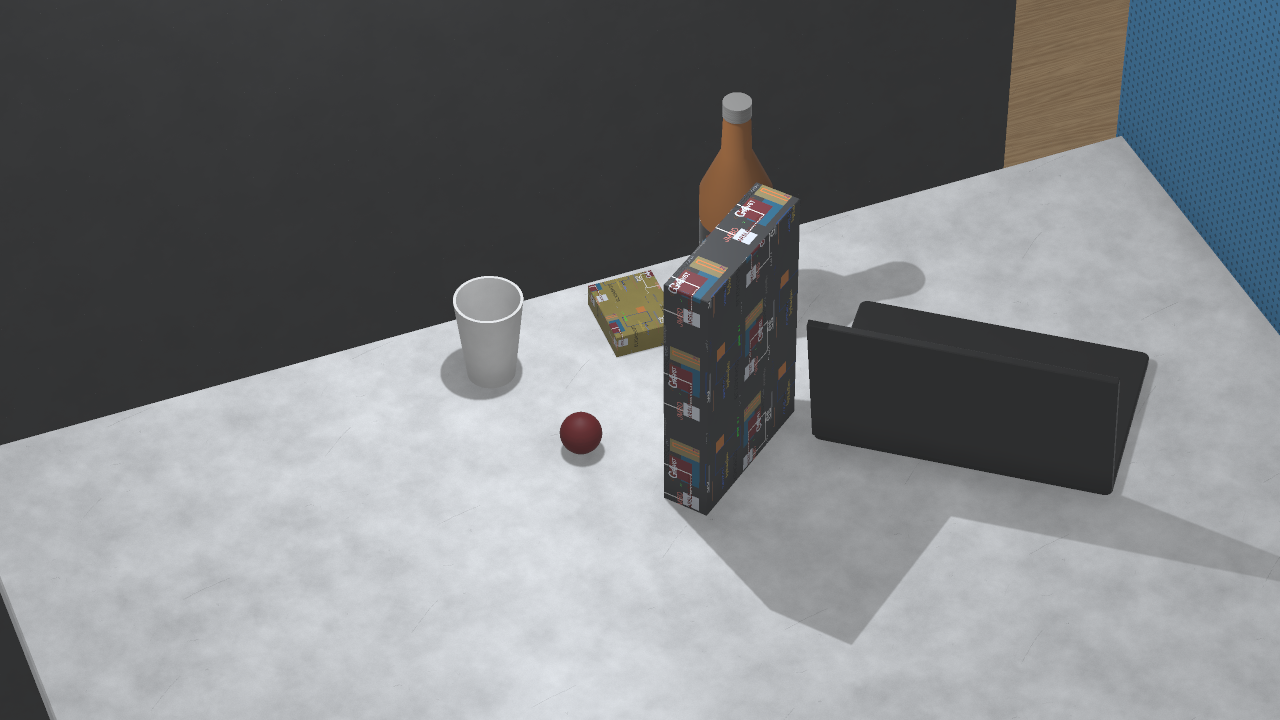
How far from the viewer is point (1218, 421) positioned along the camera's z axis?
3.90 meters

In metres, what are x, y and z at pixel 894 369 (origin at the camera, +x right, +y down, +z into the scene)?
(0.252, 0.009, 3.740)

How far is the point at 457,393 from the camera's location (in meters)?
3.94

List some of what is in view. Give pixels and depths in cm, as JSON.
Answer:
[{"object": "ball", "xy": [580, 433], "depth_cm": 383.9}, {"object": "cup", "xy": [489, 328], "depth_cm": 387.2}]

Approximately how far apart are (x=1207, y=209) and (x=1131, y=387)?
269 mm

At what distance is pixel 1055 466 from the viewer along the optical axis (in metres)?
3.80

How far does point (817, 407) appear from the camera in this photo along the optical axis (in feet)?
12.58

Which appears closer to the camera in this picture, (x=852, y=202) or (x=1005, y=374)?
(x=1005, y=374)

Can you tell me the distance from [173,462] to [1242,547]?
42.79 inches

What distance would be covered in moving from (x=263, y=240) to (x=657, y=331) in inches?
21.06

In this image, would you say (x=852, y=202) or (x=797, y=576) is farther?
(x=852, y=202)

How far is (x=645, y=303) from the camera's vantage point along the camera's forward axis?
3995 millimetres

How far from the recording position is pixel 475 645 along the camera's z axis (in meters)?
3.67

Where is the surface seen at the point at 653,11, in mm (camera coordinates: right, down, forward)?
(15, -393, 4258)

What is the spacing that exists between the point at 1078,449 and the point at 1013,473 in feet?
0.30

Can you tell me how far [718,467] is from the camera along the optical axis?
378.3 cm

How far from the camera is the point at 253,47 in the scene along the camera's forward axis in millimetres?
4070
